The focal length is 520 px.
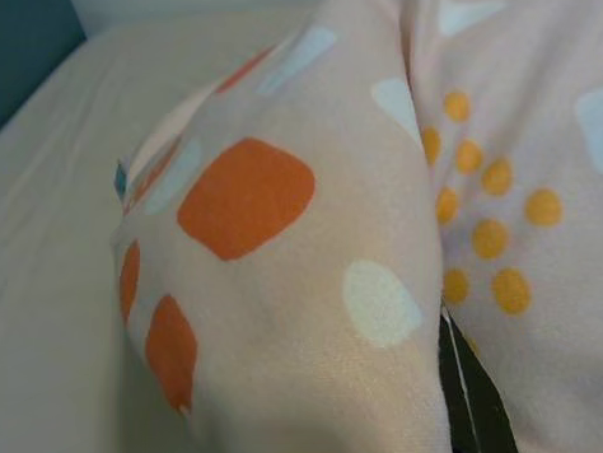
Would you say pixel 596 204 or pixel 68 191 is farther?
pixel 68 191

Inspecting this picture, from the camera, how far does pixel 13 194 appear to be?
589 mm

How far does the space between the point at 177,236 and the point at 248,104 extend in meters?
0.034

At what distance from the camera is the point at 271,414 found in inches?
2.65

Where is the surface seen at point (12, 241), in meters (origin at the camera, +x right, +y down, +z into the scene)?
(-0.282, 0.015, 0.527)

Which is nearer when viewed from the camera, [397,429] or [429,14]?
[397,429]

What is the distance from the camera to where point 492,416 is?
66 mm

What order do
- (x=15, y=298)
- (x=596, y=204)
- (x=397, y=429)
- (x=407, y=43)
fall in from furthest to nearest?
(x=15, y=298) → (x=407, y=43) → (x=596, y=204) → (x=397, y=429)

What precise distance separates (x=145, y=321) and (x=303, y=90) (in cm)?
5.3

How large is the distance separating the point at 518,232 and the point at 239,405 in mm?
59

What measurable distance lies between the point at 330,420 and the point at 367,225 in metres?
0.029

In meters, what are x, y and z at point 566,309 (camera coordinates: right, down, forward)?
(0.045, 0.014, 0.084)

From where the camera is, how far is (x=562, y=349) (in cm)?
8.3

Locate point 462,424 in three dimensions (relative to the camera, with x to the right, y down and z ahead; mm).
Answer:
(21, 26, 65)

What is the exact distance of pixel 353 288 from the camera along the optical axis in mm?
73

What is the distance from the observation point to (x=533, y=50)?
0.387ft

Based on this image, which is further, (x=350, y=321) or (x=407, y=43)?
(x=407, y=43)

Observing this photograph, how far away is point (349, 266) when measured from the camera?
75 millimetres

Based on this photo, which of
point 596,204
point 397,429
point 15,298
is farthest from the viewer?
point 15,298

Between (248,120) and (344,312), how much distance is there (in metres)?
0.051

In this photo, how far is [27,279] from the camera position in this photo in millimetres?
482

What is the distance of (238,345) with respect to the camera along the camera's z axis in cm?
7.4
